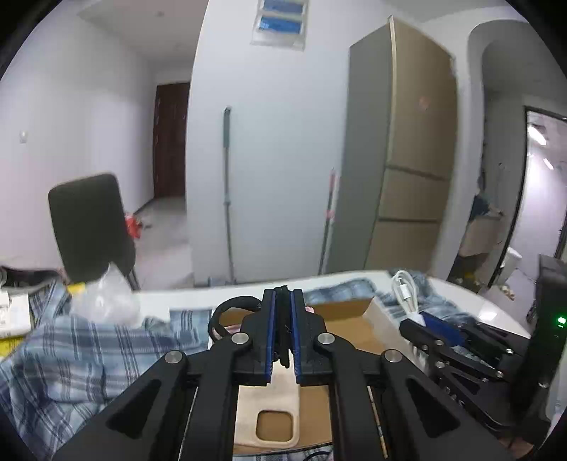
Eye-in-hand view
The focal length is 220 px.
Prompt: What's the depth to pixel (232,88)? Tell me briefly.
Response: 98.9 cm or so.

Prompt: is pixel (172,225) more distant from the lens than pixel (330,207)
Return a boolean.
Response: True

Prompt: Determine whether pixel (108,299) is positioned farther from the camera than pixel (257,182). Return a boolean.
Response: False

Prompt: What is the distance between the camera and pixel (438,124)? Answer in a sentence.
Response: The camera is 78.4 cm from pixel (438,124).

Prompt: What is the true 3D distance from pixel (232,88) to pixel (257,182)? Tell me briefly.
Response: 59.0 cm

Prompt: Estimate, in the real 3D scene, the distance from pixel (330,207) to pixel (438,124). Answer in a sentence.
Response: It comes to 75.8 cm.

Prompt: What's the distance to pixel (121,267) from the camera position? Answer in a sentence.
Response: It's about 82.6 cm away.

